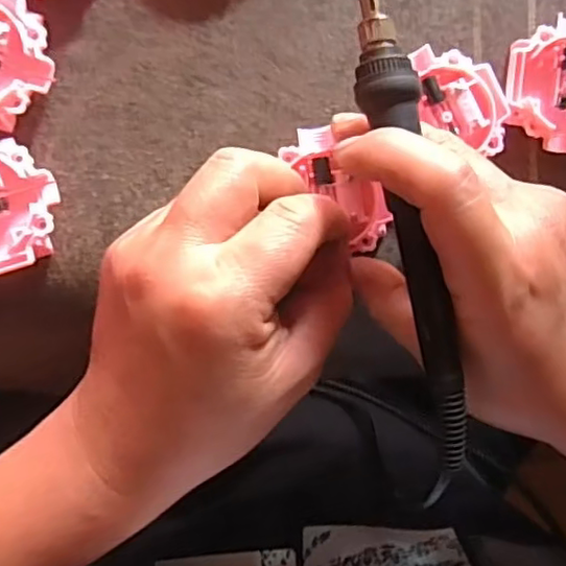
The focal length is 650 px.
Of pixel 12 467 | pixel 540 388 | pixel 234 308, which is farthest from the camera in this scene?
pixel 12 467

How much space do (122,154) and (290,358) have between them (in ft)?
0.367

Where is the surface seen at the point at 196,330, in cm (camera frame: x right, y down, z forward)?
(-2.6, 1.4, 20.5)

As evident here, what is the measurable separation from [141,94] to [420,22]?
0.396 ft

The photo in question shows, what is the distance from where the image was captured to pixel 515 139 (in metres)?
0.274

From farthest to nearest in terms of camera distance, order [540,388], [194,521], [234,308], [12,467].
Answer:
[194,521]
[12,467]
[540,388]
[234,308]

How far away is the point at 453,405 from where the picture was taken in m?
0.220

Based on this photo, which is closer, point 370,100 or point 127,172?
point 370,100

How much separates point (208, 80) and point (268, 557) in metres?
0.214

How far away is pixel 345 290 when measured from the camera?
24.8 centimetres

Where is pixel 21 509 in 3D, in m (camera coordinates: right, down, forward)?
(-0.091, 0.079, 0.245)

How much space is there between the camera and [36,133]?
0.893 ft

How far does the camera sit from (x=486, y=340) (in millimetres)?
215

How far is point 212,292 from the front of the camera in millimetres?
203

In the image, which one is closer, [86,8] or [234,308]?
[234,308]

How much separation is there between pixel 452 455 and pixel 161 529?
0.161 meters

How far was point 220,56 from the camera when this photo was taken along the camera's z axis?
0.893 feet

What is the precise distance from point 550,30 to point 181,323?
19.4 centimetres

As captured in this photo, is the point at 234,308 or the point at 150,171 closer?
the point at 234,308

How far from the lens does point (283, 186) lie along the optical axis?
9.27 inches

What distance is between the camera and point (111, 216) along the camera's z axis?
10.81 inches

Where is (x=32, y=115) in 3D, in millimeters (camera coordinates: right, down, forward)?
(-97, -66, 271)
